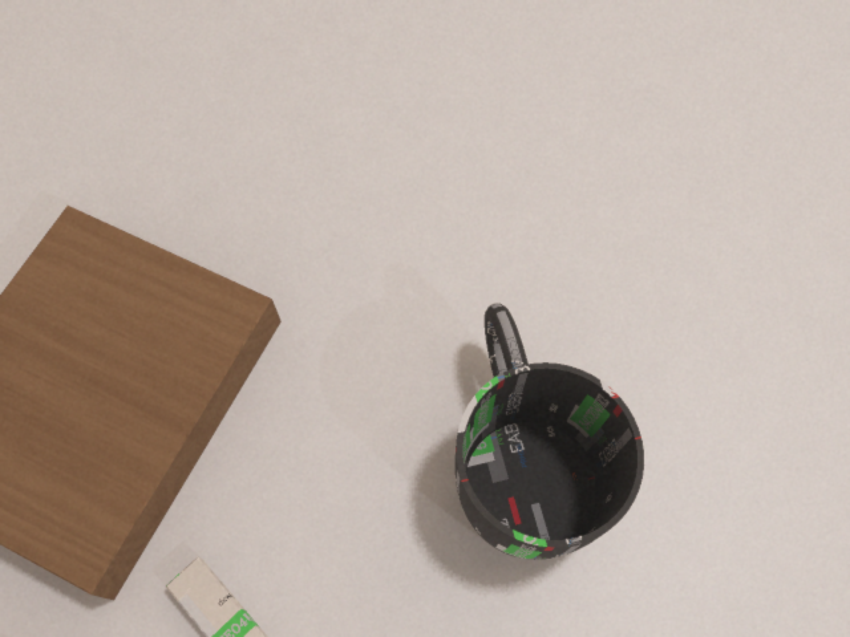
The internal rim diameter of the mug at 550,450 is 7 cm.
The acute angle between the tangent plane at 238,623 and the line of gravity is 90°.
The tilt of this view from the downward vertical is 23°.
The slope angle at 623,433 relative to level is 89°.
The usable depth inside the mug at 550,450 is 7 cm.
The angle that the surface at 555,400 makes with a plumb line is 3°.
